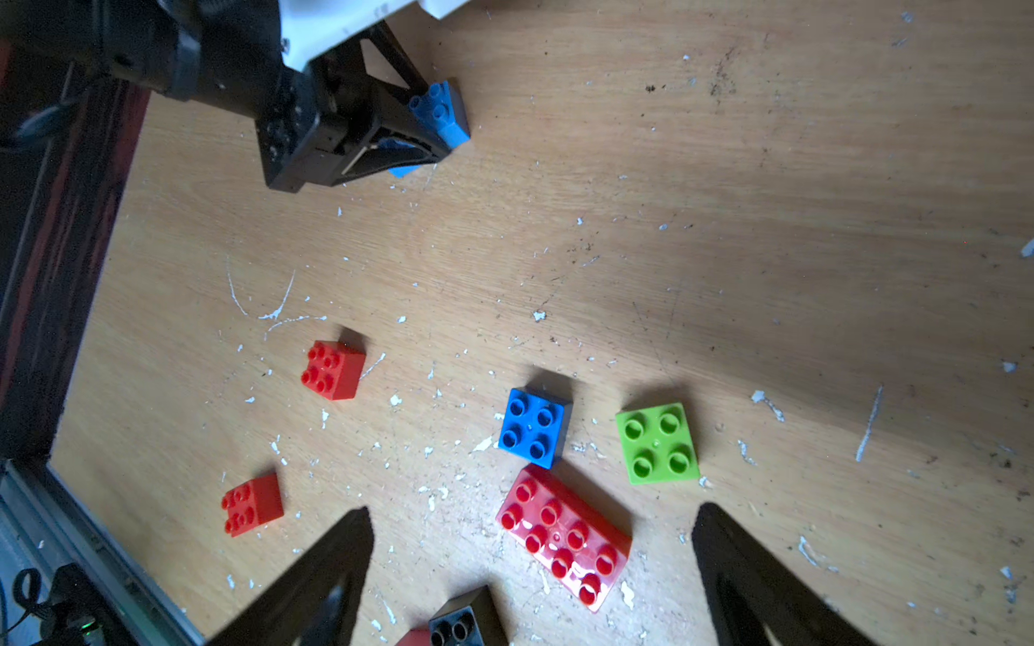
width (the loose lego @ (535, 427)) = 34 millimetres
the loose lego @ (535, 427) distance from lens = 191 millimetres
